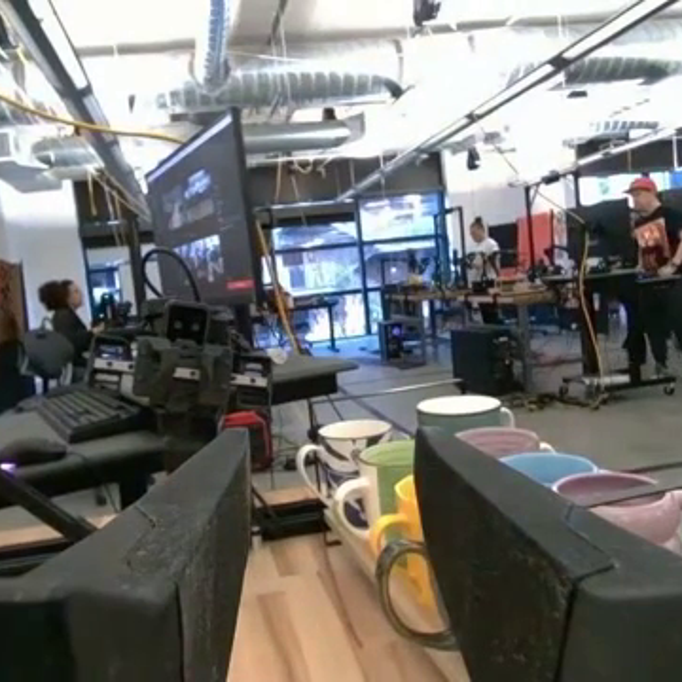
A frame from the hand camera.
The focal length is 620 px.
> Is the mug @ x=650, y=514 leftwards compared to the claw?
Nope
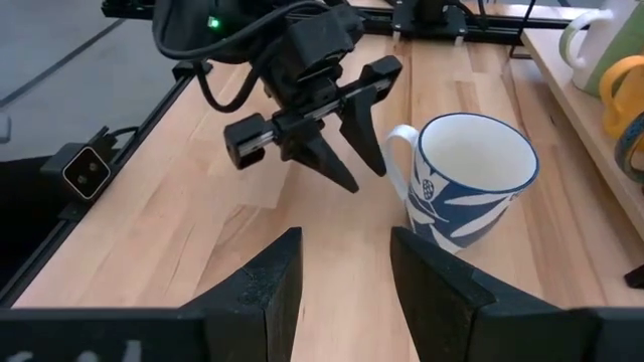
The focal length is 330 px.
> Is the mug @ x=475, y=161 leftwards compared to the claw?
Nope
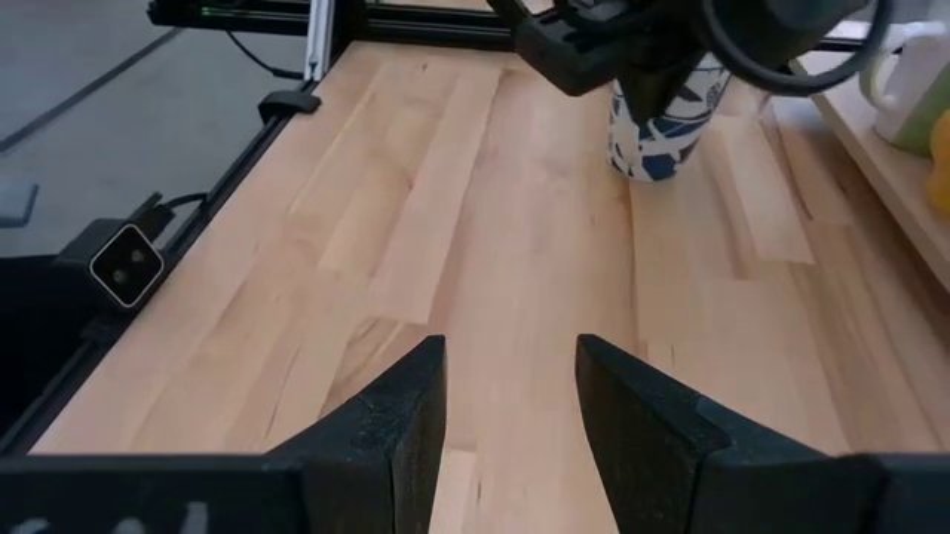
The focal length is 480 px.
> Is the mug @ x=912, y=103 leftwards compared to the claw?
Nope
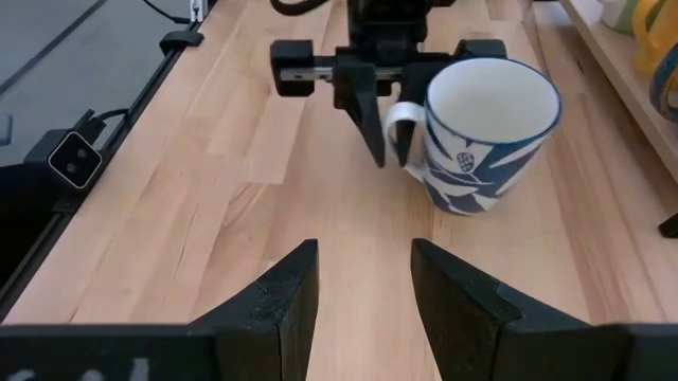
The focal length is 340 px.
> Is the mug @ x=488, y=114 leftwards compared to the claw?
Nope
